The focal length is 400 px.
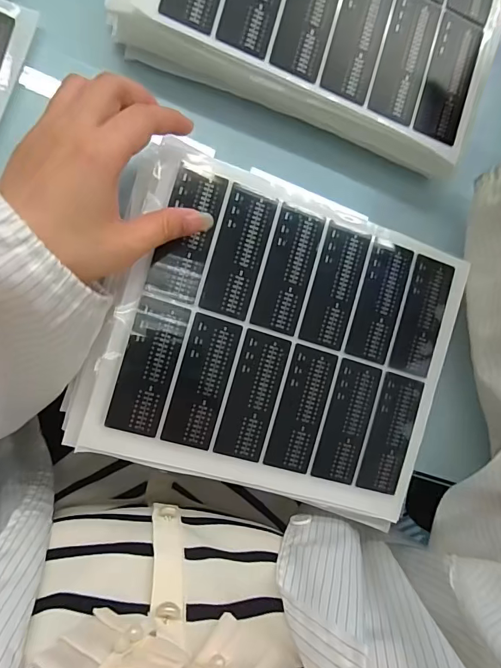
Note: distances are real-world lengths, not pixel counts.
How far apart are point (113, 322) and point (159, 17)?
0.656ft

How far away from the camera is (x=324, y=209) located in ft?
1.047

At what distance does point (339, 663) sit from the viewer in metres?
0.183

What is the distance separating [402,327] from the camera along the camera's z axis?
0.323 meters

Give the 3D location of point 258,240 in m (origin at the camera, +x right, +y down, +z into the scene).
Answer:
(0.006, -0.067, 0.301)

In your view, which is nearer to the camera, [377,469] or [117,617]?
[117,617]

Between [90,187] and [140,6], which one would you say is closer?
[90,187]

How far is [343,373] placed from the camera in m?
0.311

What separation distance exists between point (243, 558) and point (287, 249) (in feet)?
0.729

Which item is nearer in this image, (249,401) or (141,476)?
(249,401)

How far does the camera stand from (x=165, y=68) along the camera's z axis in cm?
31.4

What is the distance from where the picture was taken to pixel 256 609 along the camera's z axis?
9.02 inches

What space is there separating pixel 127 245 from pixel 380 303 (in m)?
0.193

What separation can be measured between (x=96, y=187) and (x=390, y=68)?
239 millimetres

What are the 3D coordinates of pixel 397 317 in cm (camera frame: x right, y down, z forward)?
(11.5, -1.2, 32.3)

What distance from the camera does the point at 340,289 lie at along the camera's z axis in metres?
0.314

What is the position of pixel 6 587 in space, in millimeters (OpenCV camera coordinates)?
(-128, 133, 198)

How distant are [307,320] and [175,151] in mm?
151

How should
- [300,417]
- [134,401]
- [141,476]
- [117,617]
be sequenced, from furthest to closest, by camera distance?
[141,476] > [300,417] > [134,401] > [117,617]

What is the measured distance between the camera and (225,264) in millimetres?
293

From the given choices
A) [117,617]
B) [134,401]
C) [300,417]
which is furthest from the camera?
[300,417]

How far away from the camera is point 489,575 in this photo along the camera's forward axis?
252 millimetres

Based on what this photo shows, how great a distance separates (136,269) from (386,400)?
212 millimetres
